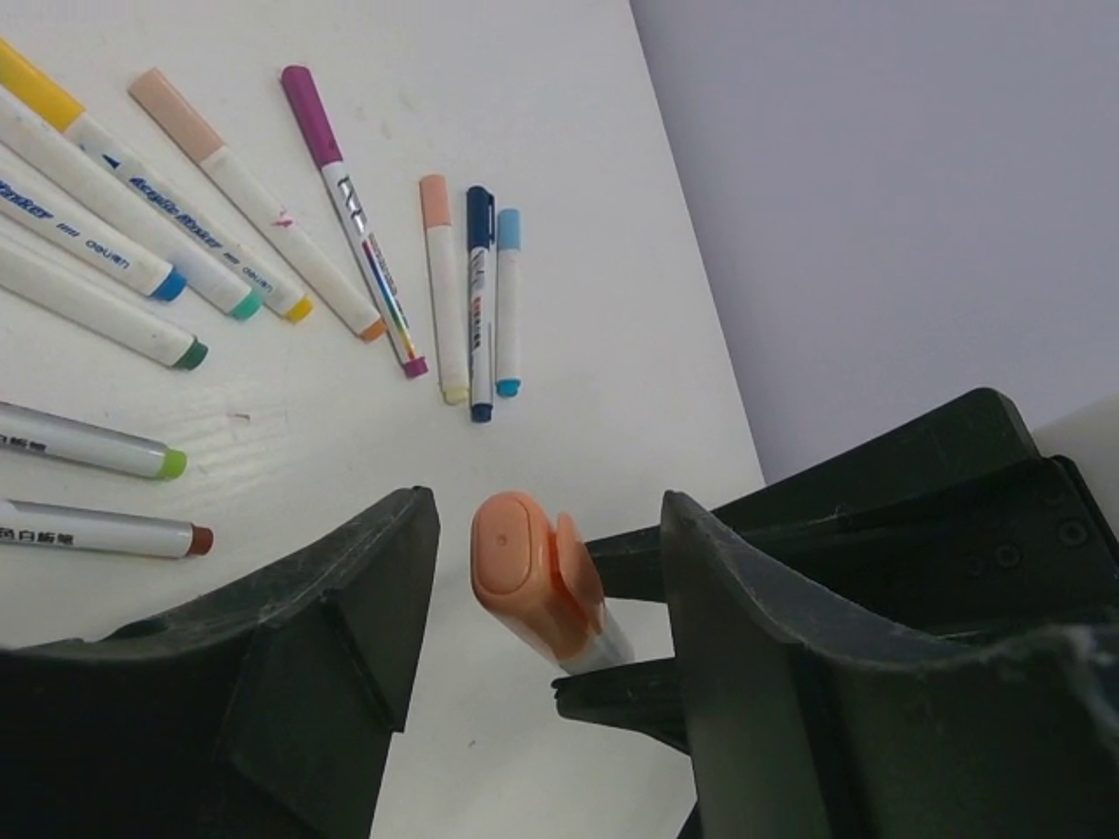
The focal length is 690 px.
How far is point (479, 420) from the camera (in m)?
0.348
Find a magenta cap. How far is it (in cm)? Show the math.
Pixel: (298, 79)
Endpoints: (291, 65), (328, 163)
Apparent size = √((328 − 291)² + (163 − 65)²) = 105 px
Actual size ≈ 4.2 cm
Depth = focal length × actual size / apparent size = 690 × 4.2 / 105 = 27.6 cm
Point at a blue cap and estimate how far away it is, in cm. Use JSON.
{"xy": [511, 217], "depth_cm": 41.1}
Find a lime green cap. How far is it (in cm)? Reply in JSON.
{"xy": [172, 467], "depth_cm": 20.8}
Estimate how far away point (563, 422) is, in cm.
42.3
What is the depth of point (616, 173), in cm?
59.4
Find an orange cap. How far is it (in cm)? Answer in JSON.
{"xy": [534, 575], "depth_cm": 11.9}
